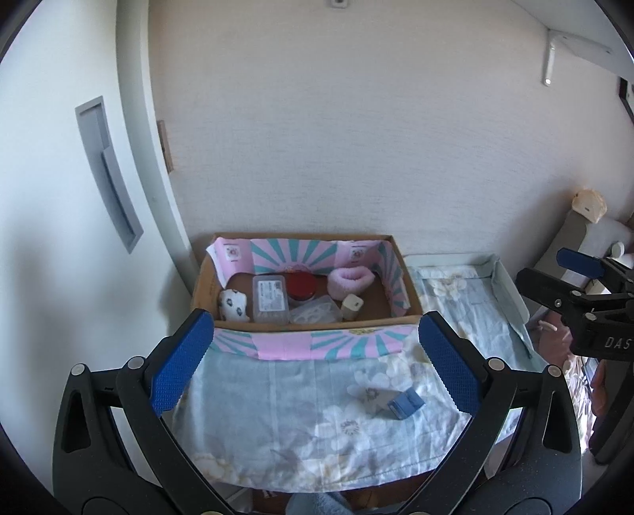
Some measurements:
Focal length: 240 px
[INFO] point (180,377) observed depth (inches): 2.9
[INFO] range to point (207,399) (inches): 12.1
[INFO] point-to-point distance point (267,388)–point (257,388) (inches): 0.6
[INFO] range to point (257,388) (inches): 13.2
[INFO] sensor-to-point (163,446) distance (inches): 1.4
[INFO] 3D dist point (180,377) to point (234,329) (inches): 9.6
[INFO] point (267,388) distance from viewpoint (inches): 13.3
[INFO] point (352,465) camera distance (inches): 10.1
